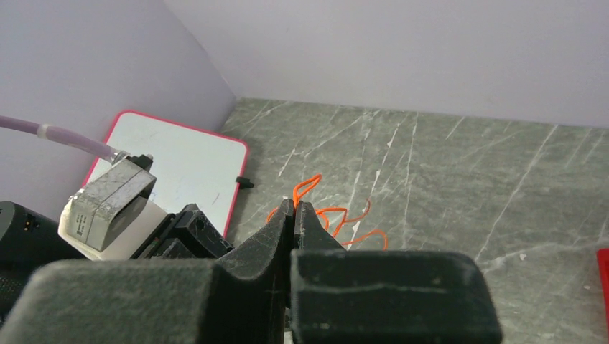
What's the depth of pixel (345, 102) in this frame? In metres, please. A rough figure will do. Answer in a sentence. The camera is 0.76 m from pixel (345, 102).
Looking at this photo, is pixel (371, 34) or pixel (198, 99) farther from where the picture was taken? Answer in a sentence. My answer is pixel (198, 99).
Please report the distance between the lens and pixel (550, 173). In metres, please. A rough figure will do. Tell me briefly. Somewhere near 0.50 m.
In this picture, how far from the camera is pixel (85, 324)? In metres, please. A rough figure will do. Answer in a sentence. Pixel (85, 324) sits about 0.03 m away.
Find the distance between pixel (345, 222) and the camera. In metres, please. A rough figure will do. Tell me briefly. Somewhere near 0.60 m.
